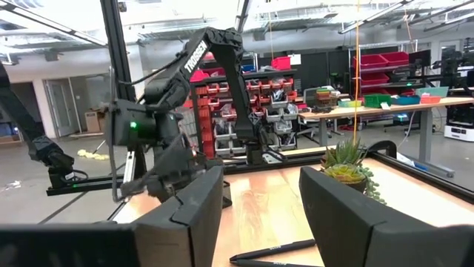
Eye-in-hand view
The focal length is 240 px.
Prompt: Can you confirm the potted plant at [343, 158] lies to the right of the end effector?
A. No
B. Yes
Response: B

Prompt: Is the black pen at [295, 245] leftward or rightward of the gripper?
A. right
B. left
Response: A

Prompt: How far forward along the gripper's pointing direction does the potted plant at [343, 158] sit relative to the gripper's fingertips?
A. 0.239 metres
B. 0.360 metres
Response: B

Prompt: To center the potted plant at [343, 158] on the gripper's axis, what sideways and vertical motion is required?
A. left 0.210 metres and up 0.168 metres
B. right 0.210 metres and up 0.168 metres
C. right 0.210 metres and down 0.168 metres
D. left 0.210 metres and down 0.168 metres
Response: C

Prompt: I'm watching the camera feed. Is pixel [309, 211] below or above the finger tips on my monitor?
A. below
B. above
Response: A

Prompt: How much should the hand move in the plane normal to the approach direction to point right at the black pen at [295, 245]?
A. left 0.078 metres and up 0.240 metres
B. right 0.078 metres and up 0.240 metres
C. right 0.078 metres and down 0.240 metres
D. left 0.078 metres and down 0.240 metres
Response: C

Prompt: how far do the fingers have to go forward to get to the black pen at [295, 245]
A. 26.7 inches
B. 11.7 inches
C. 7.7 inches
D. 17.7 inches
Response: C

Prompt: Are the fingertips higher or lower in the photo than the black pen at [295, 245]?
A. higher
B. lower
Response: A

